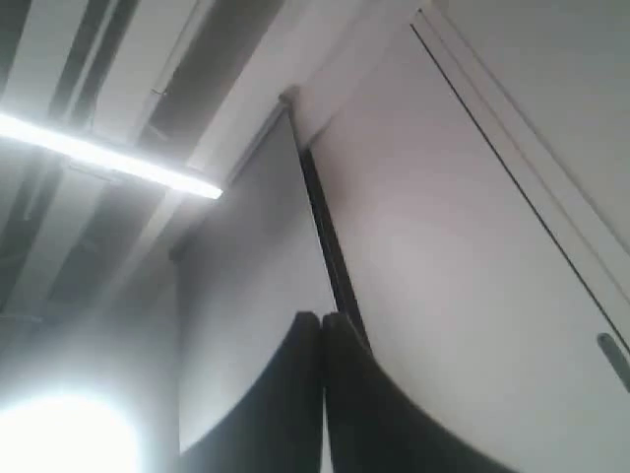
Q: Please report the distance between the lens and the spot at pixel (143,47).
A: 1.72 m
Q: What depth does the camera see the spot at pixel (276,84) at?
A: 2.01 m
Q: Depth to the spot at pixel (31,338), please.
A: 3.14 m
Q: I'd like the distance from the camera to the spot at pixel (426,430).
A: 0.07 m
Q: Is the camera closer to the spot at pixel (98,56) than to the spot at pixel (433,43)?
A: No
